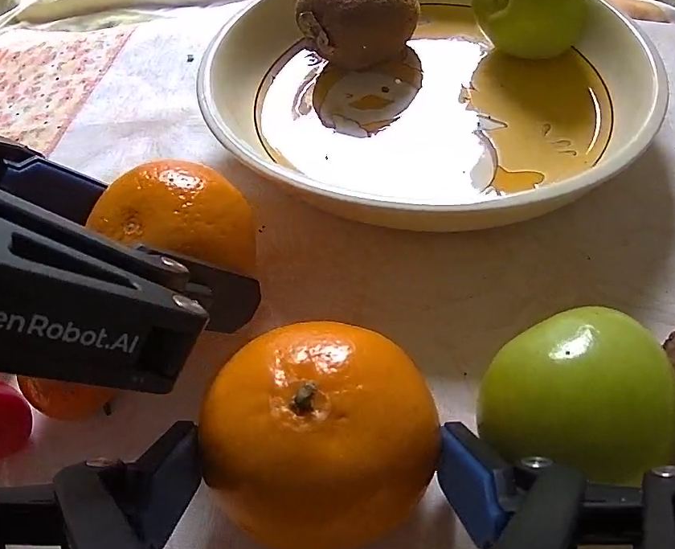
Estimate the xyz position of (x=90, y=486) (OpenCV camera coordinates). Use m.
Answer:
(-0.039, 0.033, 0.085)

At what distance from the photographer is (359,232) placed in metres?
0.227

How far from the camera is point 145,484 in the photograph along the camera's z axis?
98 millimetres

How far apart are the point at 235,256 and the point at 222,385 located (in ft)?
0.203

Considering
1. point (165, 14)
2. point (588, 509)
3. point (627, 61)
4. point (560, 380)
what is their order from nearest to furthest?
point (588, 509), point (560, 380), point (627, 61), point (165, 14)

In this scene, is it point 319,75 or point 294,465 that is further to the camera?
point 319,75

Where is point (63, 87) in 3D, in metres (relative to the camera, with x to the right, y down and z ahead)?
(-0.167, -0.117, 0.329)

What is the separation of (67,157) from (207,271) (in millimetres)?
171

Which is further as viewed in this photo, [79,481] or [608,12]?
[608,12]

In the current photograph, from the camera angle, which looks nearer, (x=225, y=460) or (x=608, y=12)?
(x=225, y=460)

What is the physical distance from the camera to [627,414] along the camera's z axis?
12.7 cm

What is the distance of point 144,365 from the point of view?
10.9 centimetres

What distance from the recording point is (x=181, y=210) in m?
0.174

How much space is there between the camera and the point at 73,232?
0.378 ft

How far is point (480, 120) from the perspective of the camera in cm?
25.1

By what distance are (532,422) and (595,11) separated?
0.716ft

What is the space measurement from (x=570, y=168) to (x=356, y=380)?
151 mm

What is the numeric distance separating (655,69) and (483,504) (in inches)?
8.13

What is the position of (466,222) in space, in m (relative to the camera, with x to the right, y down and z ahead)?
(0.041, -0.017, 0.189)

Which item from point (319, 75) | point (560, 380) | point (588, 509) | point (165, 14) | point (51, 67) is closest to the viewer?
point (588, 509)

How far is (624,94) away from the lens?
23.4 cm

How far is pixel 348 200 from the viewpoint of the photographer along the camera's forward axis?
0.189 metres

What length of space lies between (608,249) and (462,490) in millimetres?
136
